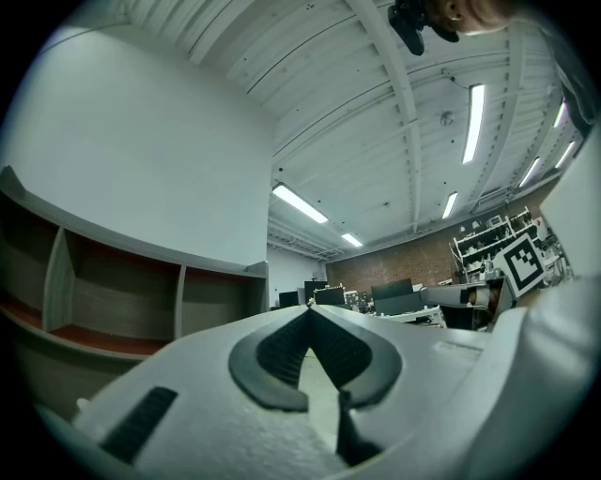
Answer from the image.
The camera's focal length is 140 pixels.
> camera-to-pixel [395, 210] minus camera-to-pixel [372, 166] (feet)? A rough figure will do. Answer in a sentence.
The depth of pixel [395, 210] exceeds that of pixel [372, 166] by 4 feet.
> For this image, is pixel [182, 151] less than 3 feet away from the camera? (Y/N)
Y.
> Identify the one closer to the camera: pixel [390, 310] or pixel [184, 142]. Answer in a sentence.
Between pixel [390, 310] and pixel [184, 142], the one closer to the camera is pixel [184, 142].
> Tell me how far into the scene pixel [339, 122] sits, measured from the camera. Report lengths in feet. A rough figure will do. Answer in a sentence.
Pixel [339, 122] lies at roughly 4 feet from the camera.
